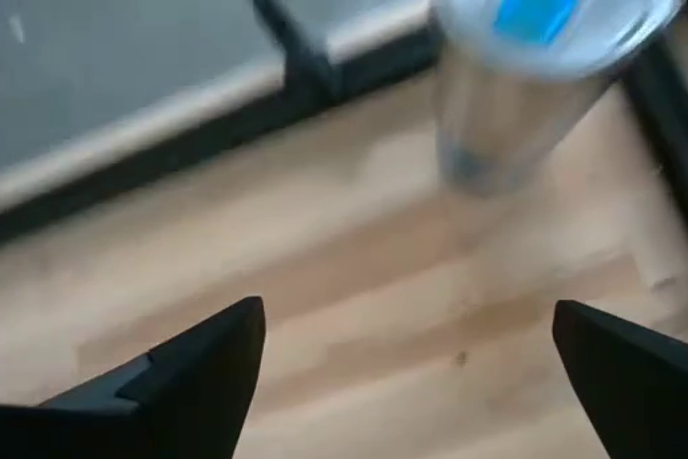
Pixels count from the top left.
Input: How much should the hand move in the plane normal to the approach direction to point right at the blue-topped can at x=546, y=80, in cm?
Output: 2.6 centimeters to the right, then 5.5 centimeters up.
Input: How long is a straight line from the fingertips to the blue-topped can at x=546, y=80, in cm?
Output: 6.1 centimeters.
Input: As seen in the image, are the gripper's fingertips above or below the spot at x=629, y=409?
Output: Above.
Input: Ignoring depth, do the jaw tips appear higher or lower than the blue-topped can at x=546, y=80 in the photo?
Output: Lower.
